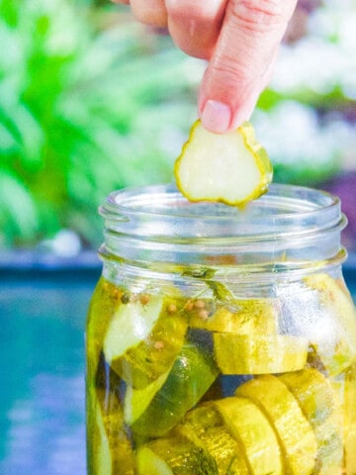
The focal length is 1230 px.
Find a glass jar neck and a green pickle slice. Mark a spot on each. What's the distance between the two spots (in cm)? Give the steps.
Glass jar neck: at (224, 232), depth ≈ 42.8 cm
Green pickle slice: at (178, 392), depth ≈ 40.6 cm
Gap across the image ≈ 5.5 cm
Depth gap = 42.8 − 40.6 = 2.2 cm
Distance = √(gap across the image² + depth gap²) = √(5.5² + 2.2²) = 5.9 cm
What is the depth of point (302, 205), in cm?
47.4
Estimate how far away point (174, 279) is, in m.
0.419
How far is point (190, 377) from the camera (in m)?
0.404
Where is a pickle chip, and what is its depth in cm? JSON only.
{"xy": [222, 166], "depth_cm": 41.5}
